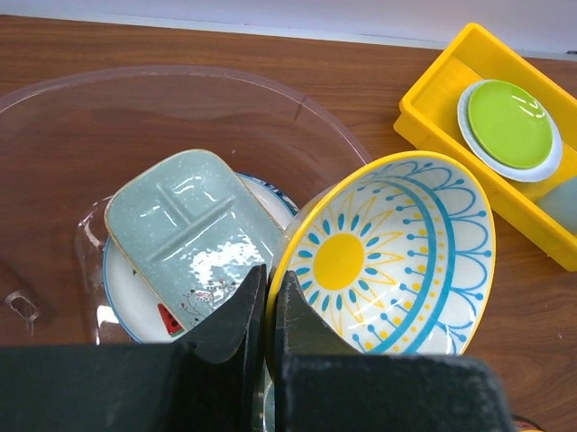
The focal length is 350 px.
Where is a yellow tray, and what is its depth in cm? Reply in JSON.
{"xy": [475, 58], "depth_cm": 59.7}
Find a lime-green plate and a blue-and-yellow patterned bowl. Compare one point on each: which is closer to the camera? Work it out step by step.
Lime-green plate: pixel (509, 123), depth ~ 54.0 cm
Blue-and-yellow patterned bowl: pixel (389, 252), depth ~ 19.4 cm
Depths: 19.4 < 54.0
Closer: blue-and-yellow patterned bowl
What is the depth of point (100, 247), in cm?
39.4
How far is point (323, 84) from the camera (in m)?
0.539
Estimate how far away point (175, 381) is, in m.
0.038
